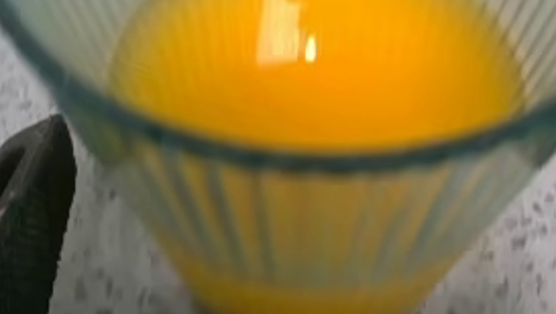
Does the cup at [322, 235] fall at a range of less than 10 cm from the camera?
Yes.
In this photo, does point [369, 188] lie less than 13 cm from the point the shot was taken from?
Yes.
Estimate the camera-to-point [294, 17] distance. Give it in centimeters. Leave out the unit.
12.9
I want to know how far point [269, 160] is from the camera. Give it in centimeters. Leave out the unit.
5.8
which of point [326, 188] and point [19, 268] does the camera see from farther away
point [19, 268]
